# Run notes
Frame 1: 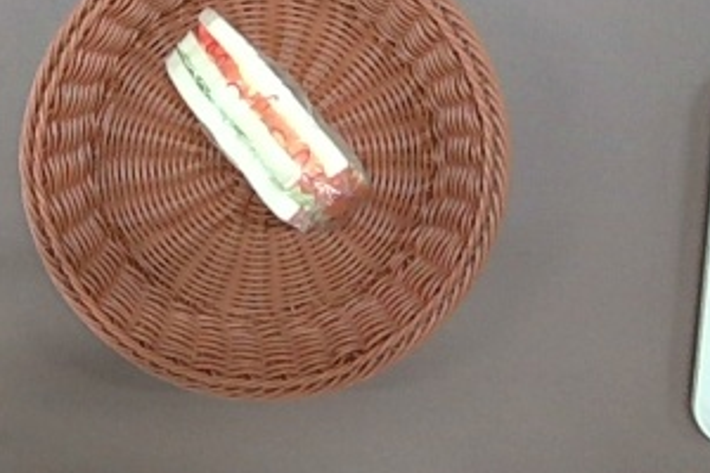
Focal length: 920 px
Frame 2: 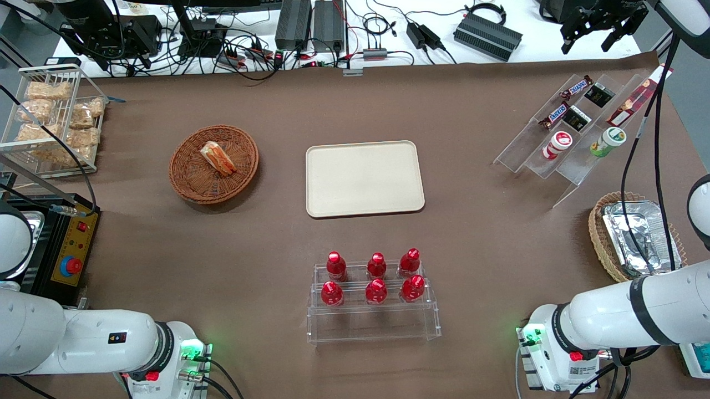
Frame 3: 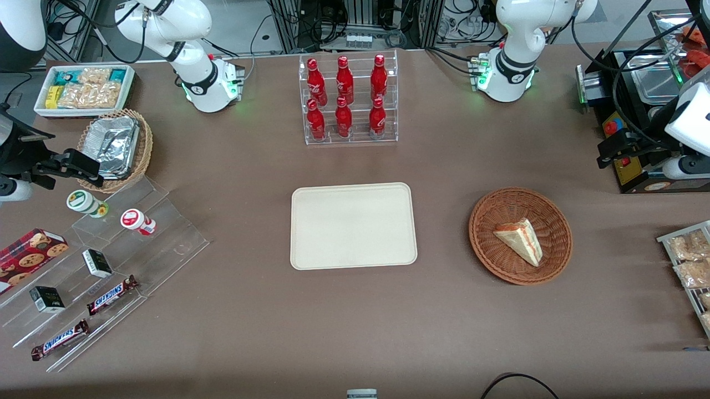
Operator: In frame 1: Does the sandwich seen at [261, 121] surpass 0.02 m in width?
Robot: Yep
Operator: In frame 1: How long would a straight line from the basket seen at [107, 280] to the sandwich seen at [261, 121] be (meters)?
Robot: 0.158
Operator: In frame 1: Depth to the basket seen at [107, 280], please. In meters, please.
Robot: 0.589
